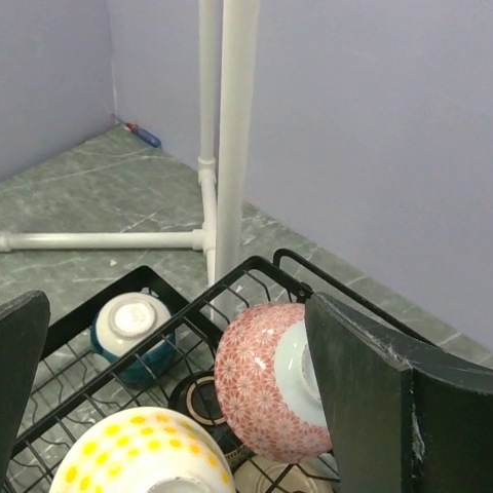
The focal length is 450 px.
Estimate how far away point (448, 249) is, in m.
0.593
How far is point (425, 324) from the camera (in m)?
0.644
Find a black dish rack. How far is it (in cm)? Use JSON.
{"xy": [81, 392], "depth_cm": 30.7}
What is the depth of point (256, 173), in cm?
79.2
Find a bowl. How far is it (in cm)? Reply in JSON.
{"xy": [266, 375], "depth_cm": 28.7}
